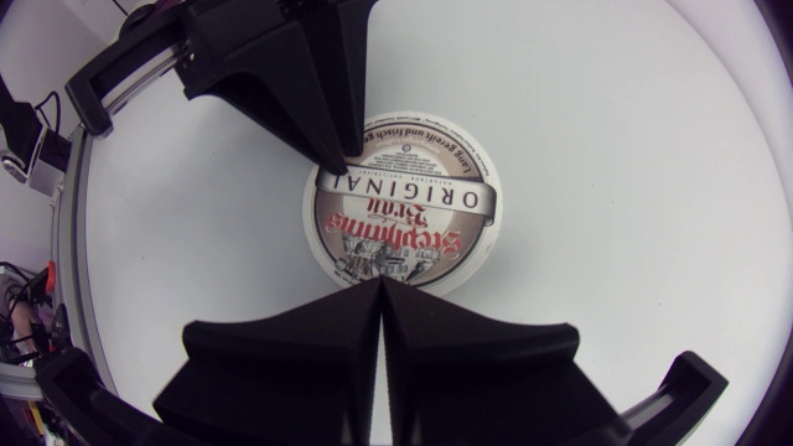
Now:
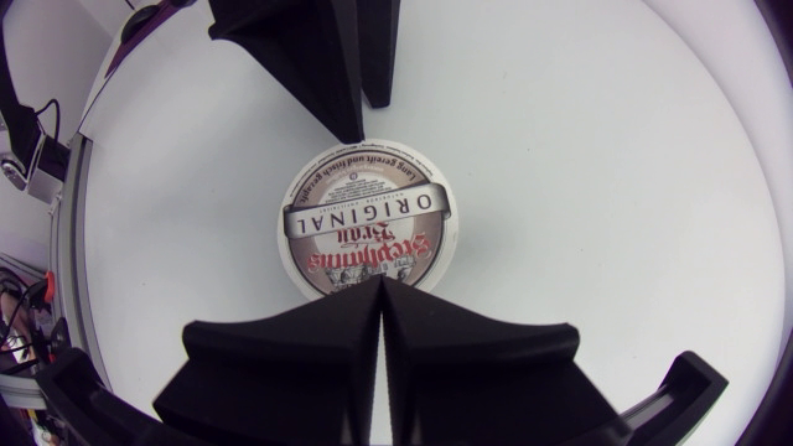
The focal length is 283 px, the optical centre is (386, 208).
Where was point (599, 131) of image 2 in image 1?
[594, 79]
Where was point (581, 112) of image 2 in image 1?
[575, 61]
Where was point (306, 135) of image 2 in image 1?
hidden
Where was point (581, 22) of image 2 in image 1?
out of view
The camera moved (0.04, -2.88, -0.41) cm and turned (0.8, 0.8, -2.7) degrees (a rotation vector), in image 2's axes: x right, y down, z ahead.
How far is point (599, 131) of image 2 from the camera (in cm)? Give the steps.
Match in image 1: (594, 79)
Lens distortion: too large to triangulate
Depth ≈ 14.9 cm
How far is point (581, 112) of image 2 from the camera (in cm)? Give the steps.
Match in image 1: (575, 61)
Lens distortion: too large to triangulate
Depth ≈ 15.5 cm
